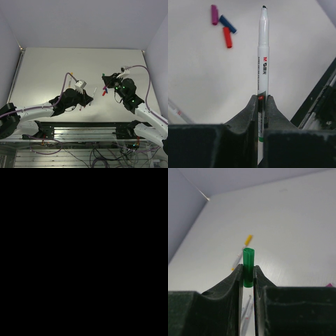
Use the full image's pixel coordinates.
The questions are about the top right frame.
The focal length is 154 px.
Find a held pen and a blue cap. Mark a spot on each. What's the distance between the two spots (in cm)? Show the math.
Held pen: at (263, 53), depth ≈ 12.4 cm
Blue cap: at (228, 23), depth ≈ 31.1 cm
Gap in the image plane ≈ 12.4 cm
Depth gap = 31.1 - 12.4 = 18.7 cm
Total distance = √(gap in the image plane² + depth gap²) = √(12.4² + 18.7²) = 22.4 cm
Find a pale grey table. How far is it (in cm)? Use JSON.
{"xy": [184, 72], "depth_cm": 24.9}
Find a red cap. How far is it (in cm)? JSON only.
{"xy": [227, 37], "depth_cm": 30.1}
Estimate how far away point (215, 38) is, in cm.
29.6
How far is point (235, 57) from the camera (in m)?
0.31
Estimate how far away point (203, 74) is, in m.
0.27
